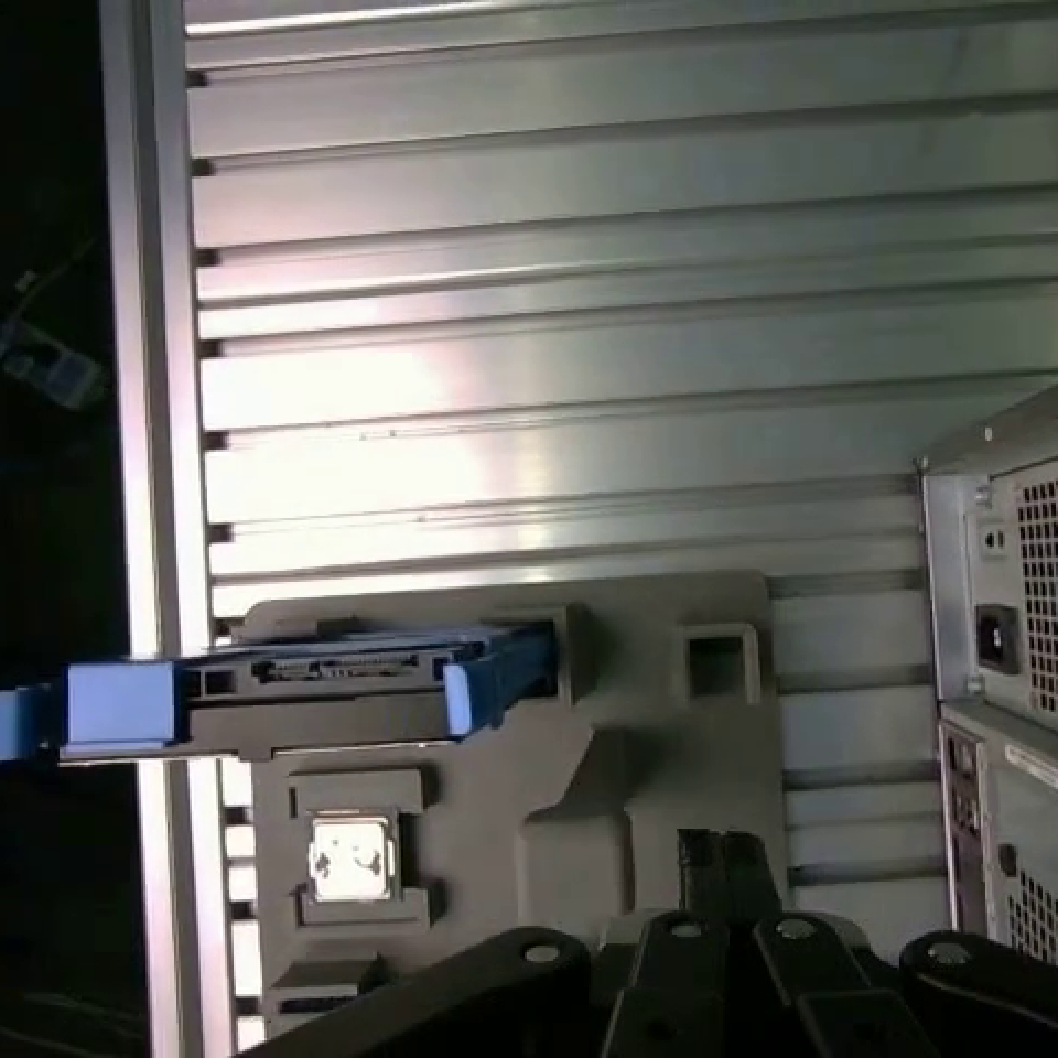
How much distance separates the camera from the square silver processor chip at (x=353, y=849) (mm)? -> about 343 mm
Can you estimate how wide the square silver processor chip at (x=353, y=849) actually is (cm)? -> about 3.4 cm
